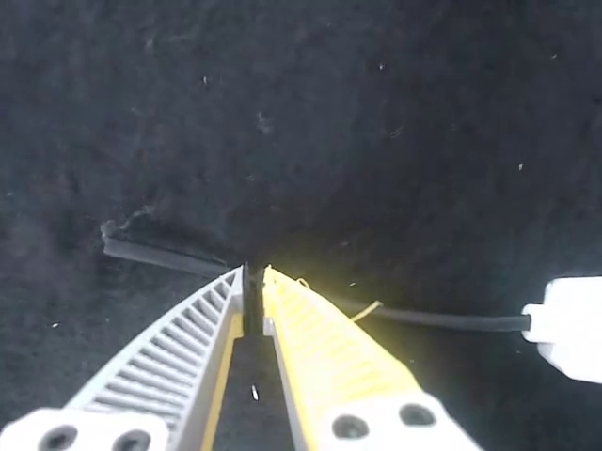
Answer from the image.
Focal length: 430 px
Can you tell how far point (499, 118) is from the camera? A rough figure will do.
about 13 centimeters
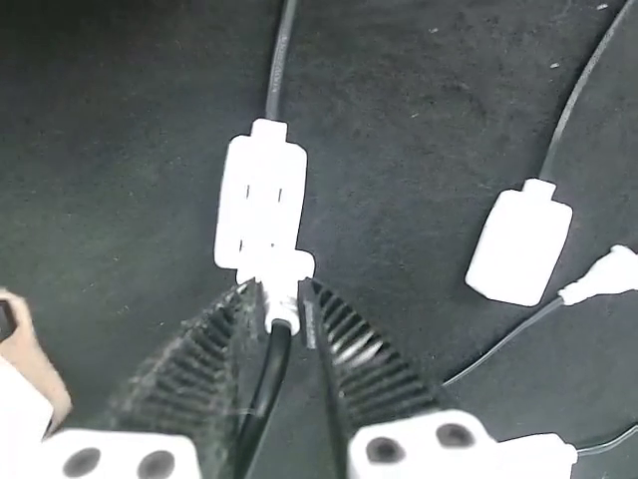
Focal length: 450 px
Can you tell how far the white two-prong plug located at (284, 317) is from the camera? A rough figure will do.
about 13 centimeters
